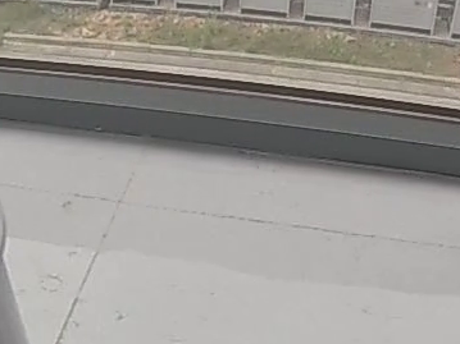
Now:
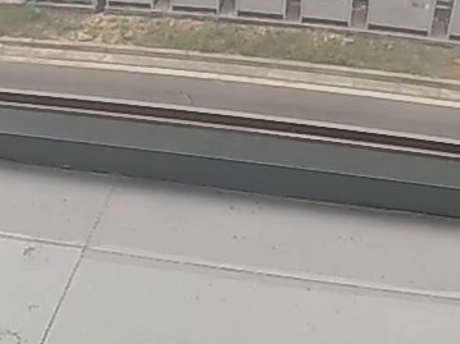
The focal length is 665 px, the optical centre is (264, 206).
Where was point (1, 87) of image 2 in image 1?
[38, 57]
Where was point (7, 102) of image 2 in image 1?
[43, 71]
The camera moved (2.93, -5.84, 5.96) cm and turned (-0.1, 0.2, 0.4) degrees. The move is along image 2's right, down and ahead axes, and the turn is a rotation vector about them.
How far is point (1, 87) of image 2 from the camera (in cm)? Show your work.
Same point in image 1: (38, 57)
Lens distortion: too large to triangulate
Depth ≈ 95.4 cm
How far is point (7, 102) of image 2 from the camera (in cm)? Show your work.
Same point in image 1: (43, 71)
Lens distortion: too large to triangulate
Depth ≈ 95.7 cm
